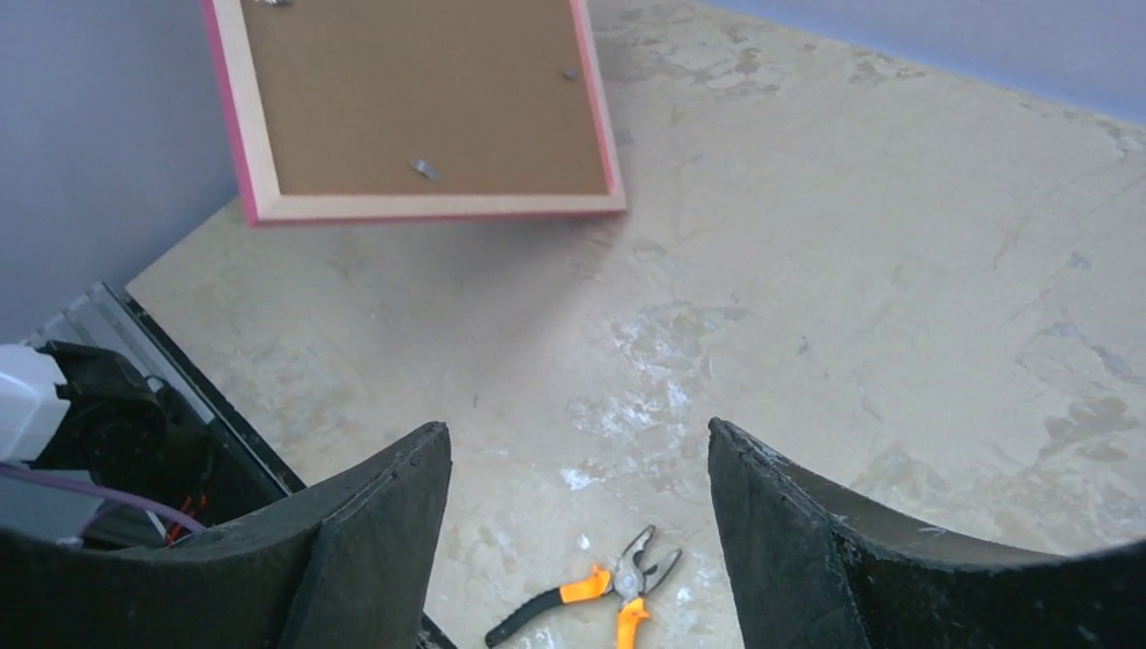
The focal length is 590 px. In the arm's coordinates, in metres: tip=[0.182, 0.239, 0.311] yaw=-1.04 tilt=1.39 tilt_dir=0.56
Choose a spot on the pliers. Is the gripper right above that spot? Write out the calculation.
Pliers: at (630, 580)
Going straight down, the gripper lands at: (661, 606)
Error right in the picture ≈ -0.019 m
Error up in the picture ≈ 0.015 m
Picture right, in the arm's axes = (cos(yaw), sin(yaw)) = (cos(-1.04), sin(-1.04)) = (0.506, -0.862)
Picture up, in the arm's axes = (-sin(yaw), cos(yaw)) = (0.862, 0.506)
Move = error right · picture right + error up · picture up = -0.019 · (0.506, -0.862) + 0.015 · (0.862, 0.506) = (0.003, 0.024) m
New position = tip + move = (0.182, 0.239) + (0.003, 0.024) = (0.185, 0.263) m
Length of the move = √(0.003² + 0.024²) = 0.024 m
Lined up (within 0.02 m)? 0.024 ≥ 0.02, so no
